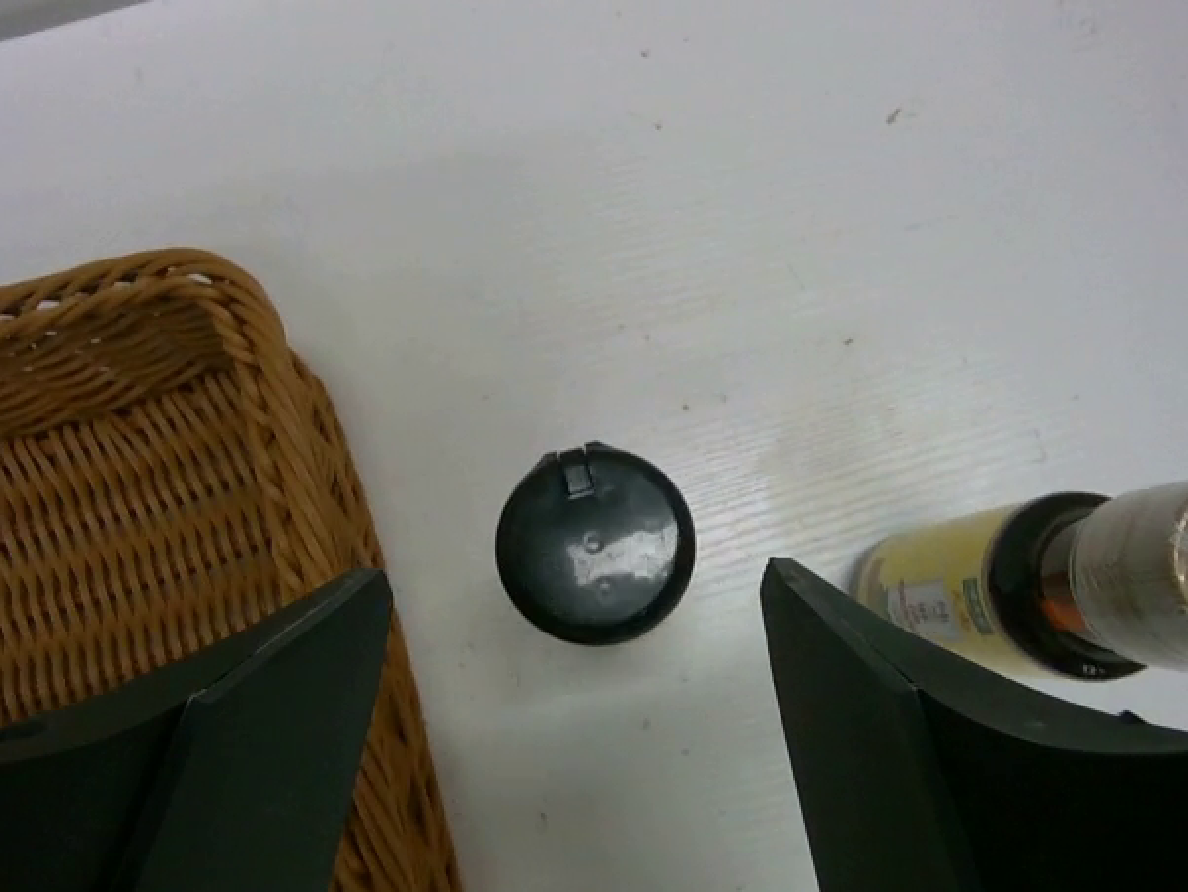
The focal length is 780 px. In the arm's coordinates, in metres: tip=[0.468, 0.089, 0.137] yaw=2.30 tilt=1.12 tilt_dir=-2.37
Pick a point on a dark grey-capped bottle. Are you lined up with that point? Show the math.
Dark grey-capped bottle: pixel (596, 547)
Where the gripper would land if lowered straight down: (578, 585)
Gap right in the image: about 0.004 m
Gap up in the image: about 0.007 m
Image right, in the arm's axes = (cos(yaw), sin(yaw)) = (cos(2.30), sin(2.30)) = (-0.666, 0.746)
Image up, in the arm's axes = (-sin(yaw), cos(yaw)) = (-0.746, -0.666)
Move = gap right * image right + gap up * image up = 0.004 * (-0.666, 0.746) + 0.007 * (-0.746, -0.666) = (-0.008, -0.002) m
New position = tip + move = (0.468, 0.089) + (-0.008, -0.002) = (0.460, 0.087) m
Length of the move = sqrt((-0.008)^2 + (-0.002)^2) = 0.008 m
Lined up (within 0.02 m)? 0.008 < 0.02, so yes
